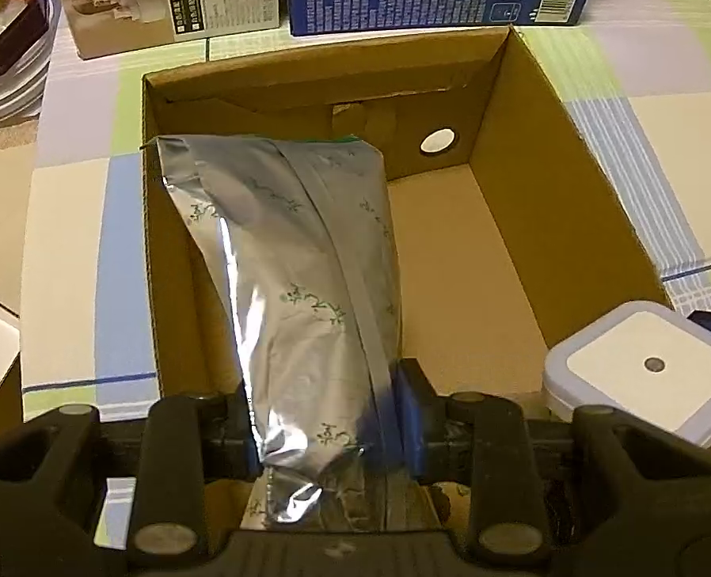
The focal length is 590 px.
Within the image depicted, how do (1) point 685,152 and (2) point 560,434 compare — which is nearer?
(2) point 560,434

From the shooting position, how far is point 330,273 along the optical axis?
122mm

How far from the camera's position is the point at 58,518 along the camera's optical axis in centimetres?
6.2

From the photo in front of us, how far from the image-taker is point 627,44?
511mm

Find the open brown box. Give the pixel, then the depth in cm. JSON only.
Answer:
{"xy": [578, 169], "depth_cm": 28.6}

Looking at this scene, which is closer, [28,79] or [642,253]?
[642,253]

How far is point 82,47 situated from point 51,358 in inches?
10.73

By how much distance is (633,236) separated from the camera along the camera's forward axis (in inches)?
9.97

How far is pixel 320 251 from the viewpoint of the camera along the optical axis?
0.403 feet

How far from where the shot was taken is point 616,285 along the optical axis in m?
0.277

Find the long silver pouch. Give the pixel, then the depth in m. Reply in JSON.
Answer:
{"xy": [309, 272], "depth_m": 0.120}

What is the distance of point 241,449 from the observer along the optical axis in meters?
0.101

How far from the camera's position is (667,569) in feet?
0.179

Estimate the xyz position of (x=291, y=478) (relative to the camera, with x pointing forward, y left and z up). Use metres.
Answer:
(0.108, 0.012, -0.036)

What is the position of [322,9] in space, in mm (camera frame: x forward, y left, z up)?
(458, 27, 233)

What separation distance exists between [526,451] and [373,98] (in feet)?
0.930

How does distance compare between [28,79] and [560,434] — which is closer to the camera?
[560,434]

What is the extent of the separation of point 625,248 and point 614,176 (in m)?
0.206
